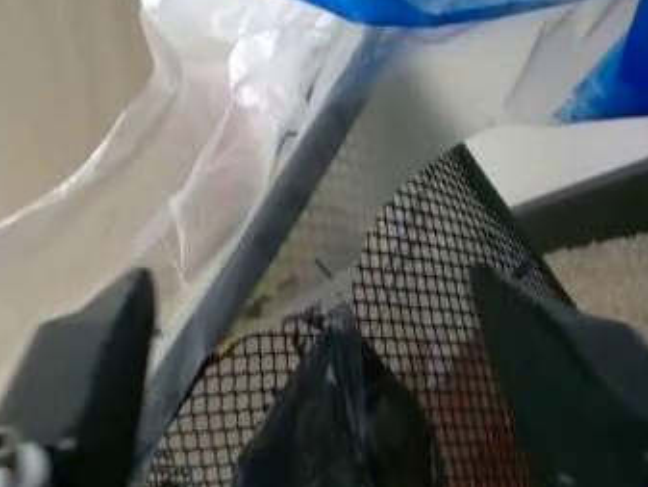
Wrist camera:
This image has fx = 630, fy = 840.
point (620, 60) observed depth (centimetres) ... 18
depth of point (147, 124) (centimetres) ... 23
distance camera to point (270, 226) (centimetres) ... 15
